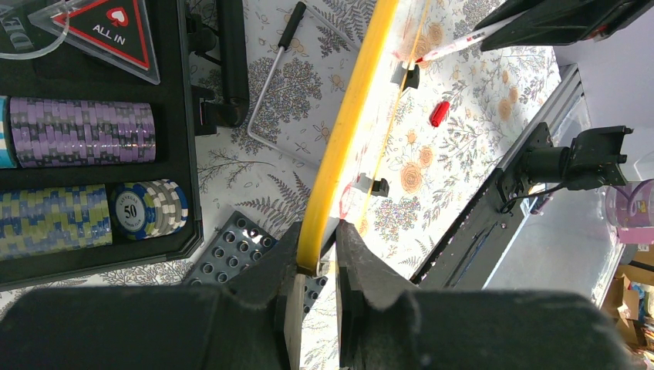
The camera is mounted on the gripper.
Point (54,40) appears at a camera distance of 7.5in.
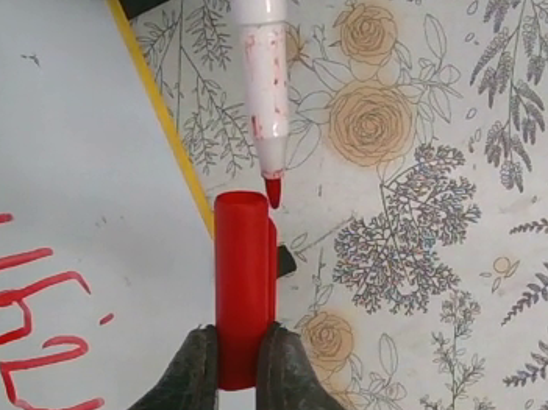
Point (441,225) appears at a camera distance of 12.5in.
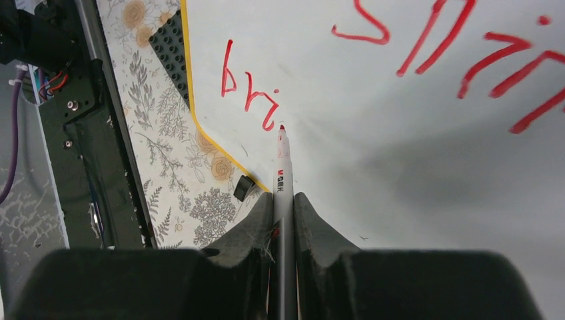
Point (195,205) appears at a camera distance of 13.6in.
